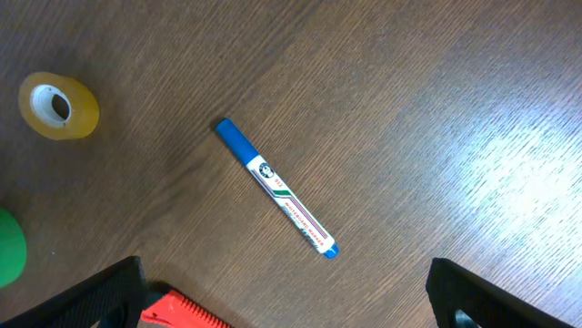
left-right and up-down from the gripper axis to the yellow tape roll at [59, 107] (centimeters; count right and up as positive):
(-20.2, 0.9)
fingertip plane to the green roll at [13, 244] (centimeters):
13.9
the green roll at [13, 244] offset left or right of the gripper (centimeters; use signs: + is right):
-25.3
